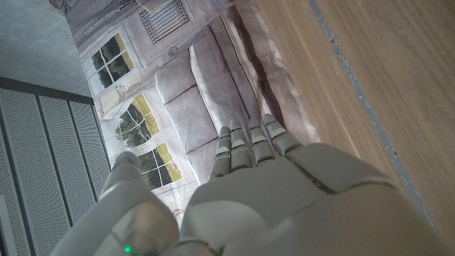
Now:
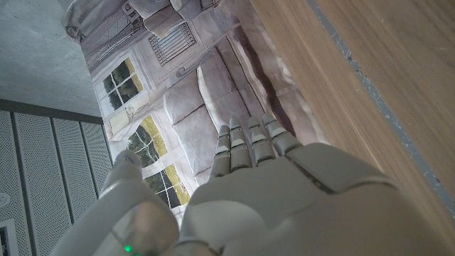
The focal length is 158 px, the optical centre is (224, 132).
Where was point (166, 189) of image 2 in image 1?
[158, 167]
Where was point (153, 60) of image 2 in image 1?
[144, 37]
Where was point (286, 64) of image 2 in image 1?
[278, 48]
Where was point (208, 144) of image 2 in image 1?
[199, 124]
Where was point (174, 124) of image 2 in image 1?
[166, 103]
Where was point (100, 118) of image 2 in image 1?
[90, 98]
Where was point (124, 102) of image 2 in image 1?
[114, 80]
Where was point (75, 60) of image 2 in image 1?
[60, 33]
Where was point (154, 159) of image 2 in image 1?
[146, 138]
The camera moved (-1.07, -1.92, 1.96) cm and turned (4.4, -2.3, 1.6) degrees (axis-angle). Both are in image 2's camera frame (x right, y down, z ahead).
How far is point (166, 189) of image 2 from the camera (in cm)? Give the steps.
In image 1: (158, 167)
Lens distortion: small
With the camera's turn undone = (158, 167) rotated by (-4.4, 2.3, -1.6) degrees = (165, 181)
Parallax in y = 181 − 189 = -8 px, too small to triangulate
Depth by eye ≈ 65.0 cm
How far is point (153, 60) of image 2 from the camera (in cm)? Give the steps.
In image 1: (144, 37)
Lens distortion: small, but non-square pixels can throw off triangulation
Depth by eye ≈ 71.5 cm
